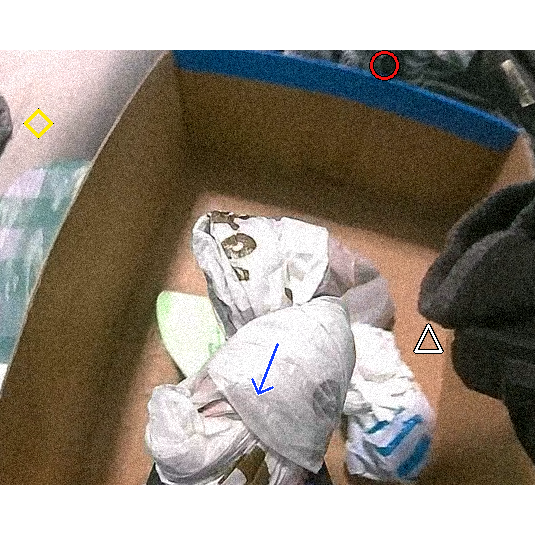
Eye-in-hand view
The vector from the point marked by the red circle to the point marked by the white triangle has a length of 12 inches.
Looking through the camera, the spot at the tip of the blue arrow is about 3 inches away.
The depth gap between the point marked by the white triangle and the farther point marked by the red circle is 5 inches.
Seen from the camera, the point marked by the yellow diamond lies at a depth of 27 inches.
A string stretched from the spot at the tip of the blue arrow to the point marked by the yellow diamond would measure 31 inches.
